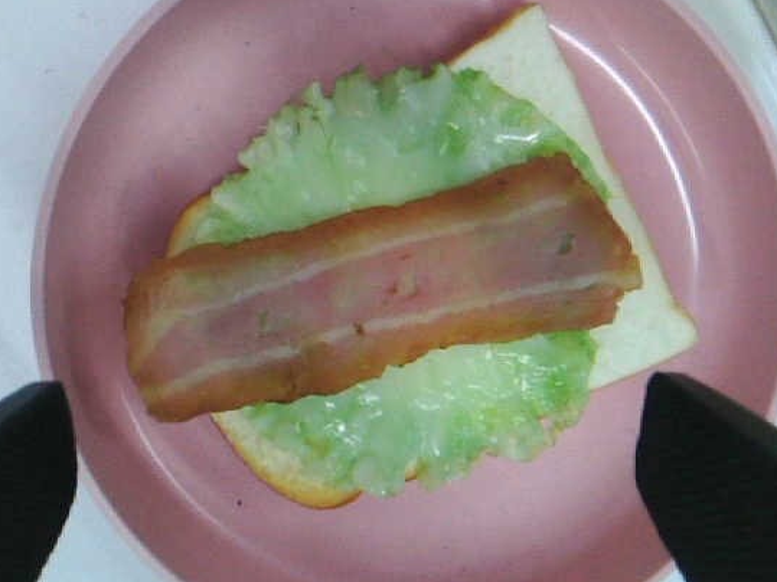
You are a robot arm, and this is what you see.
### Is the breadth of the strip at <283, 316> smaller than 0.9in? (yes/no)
no

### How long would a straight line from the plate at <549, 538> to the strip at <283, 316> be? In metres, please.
0.119m

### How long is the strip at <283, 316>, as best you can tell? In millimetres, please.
123mm

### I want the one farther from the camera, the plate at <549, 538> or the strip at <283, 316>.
the plate

